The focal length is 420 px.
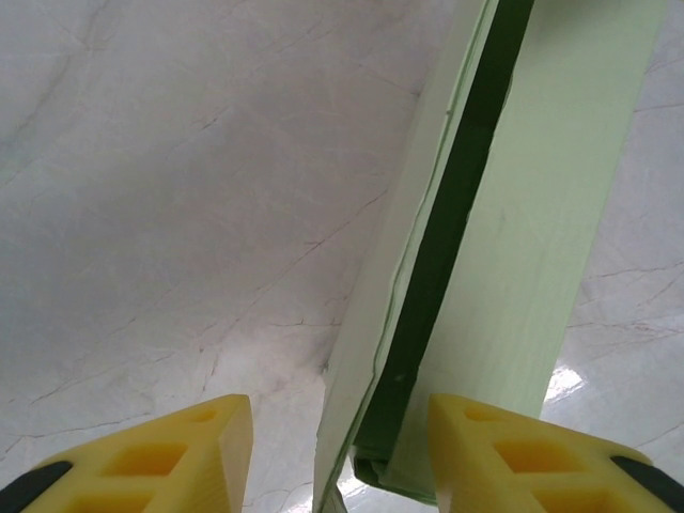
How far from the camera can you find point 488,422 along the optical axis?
0.074m

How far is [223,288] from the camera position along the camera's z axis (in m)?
0.203

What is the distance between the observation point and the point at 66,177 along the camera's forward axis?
7.98 inches

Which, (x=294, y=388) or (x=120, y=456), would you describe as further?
(x=294, y=388)

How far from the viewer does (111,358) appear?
0.653 feet

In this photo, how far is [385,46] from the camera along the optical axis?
212 mm

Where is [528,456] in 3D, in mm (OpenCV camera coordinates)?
(33, 34, 71)

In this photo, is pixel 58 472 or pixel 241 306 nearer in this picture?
pixel 58 472

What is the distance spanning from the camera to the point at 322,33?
21.1 cm

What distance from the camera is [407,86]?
21.1 centimetres

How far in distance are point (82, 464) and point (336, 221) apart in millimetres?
157

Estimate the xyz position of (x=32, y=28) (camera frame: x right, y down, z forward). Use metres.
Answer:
(-0.150, -0.114, 0.206)

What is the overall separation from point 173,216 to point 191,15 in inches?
4.02

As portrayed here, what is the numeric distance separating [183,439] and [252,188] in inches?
5.94

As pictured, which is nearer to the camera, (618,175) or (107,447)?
(107,447)

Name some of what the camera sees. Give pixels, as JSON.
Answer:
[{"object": "green paper box", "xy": [534, 214]}]

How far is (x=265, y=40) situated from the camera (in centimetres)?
21.0

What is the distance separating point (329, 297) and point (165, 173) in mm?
101
